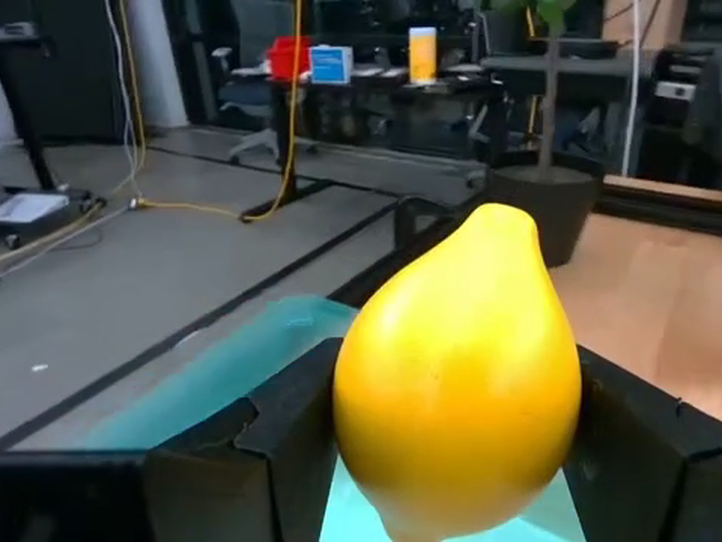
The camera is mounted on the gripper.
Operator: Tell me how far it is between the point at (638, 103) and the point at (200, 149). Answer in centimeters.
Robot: Approx. 417.2cm
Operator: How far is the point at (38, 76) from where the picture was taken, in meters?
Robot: Approx. 3.773m
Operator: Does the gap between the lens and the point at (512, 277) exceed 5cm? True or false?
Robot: True
